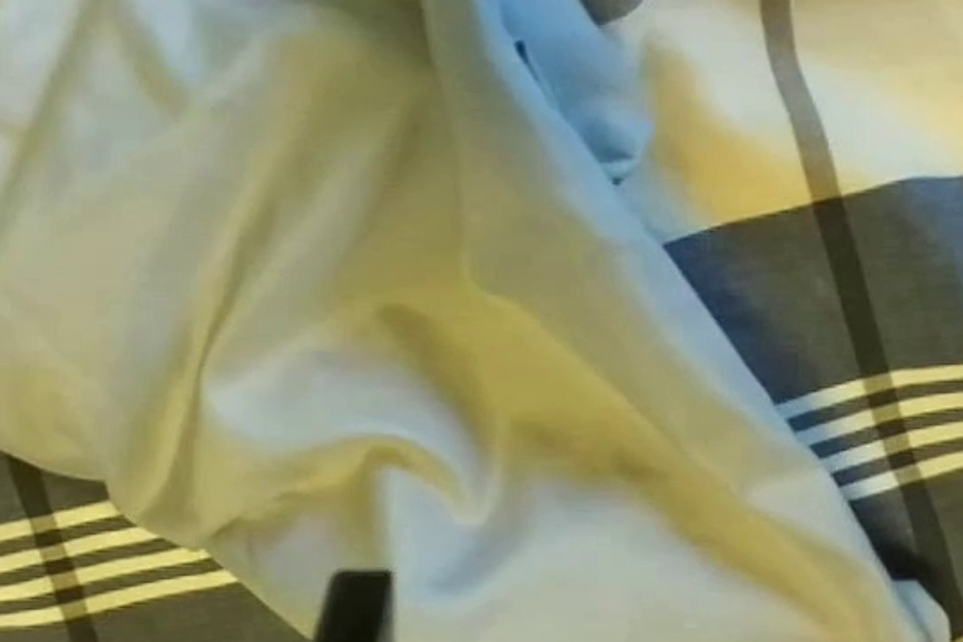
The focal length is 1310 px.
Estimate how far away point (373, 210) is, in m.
0.340
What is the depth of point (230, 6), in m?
0.322
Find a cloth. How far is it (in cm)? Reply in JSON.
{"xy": [280, 287], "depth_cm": 34.1}
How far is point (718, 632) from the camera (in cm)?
40.6
